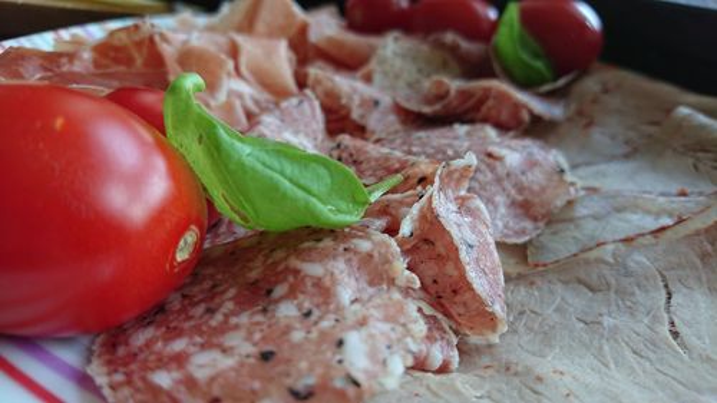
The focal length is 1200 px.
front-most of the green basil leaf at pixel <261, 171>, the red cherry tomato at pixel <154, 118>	The green basil leaf
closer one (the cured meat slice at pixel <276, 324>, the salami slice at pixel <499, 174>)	The cured meat slice
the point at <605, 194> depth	27.7 cm
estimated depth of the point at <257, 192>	20.6 cm
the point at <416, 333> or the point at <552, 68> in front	The point at <416, 333>
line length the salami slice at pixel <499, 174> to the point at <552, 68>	8.1 cm
